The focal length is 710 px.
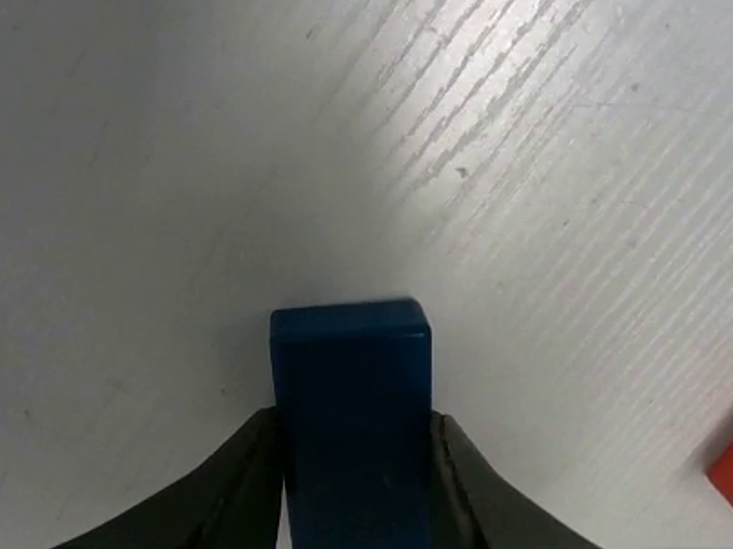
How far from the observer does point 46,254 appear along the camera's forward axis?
132 millimetres

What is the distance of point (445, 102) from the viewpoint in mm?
131

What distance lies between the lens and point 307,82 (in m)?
0.127

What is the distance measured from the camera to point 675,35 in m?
0.131

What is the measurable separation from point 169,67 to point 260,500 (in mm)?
74

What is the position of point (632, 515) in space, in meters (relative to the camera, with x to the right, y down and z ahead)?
(0.066, 0.060, 0.169)

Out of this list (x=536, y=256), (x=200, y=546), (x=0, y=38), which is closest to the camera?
(x=200, y=546)

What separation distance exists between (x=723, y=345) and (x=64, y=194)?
0.454ft

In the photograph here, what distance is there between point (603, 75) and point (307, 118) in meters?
0.054

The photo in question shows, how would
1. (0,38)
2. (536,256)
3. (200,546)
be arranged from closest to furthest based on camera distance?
(200,546)
(0,38)
(536,256)

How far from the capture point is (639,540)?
0.563 ft

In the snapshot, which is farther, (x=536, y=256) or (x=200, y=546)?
(x=536, y=256)

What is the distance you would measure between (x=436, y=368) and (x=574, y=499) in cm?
5.2

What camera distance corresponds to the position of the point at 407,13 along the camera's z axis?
125 mm

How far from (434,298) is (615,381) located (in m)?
0.047

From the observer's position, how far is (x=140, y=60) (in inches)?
4.86

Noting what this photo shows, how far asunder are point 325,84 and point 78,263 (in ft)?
0.183

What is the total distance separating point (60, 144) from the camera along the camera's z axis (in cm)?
12.6

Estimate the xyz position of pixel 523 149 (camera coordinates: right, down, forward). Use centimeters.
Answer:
(2.9, -2.3, 13.5)

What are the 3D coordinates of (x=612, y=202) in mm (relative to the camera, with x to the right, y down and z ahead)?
(48, -14, 140)

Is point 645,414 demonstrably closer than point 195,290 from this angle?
No

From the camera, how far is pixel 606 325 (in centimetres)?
15.0
